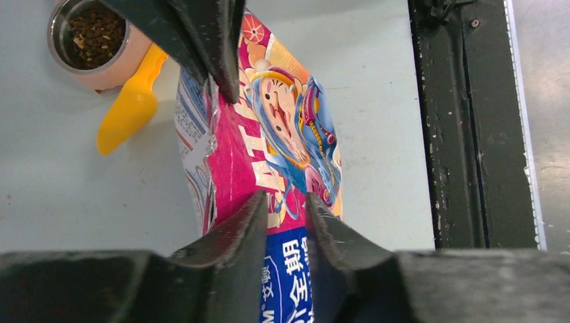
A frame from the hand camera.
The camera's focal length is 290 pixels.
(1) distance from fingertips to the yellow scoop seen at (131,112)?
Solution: about 13.9 in
